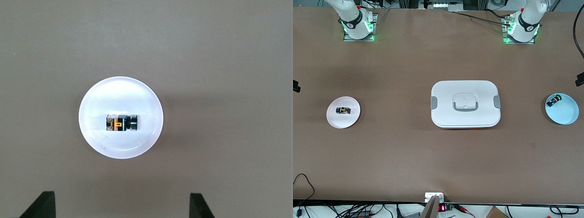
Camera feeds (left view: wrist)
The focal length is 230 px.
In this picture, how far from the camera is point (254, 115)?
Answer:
Approx. 525 millimetres
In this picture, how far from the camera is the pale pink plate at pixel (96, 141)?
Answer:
Approx. 522 millimetres
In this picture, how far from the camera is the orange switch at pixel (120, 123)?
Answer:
Approx. 485 millimetres
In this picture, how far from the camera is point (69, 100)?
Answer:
Approx. 510 millimetres
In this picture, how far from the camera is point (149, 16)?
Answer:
Approx. 483 millimetres
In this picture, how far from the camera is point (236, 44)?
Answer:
Approx. 497 millimetres
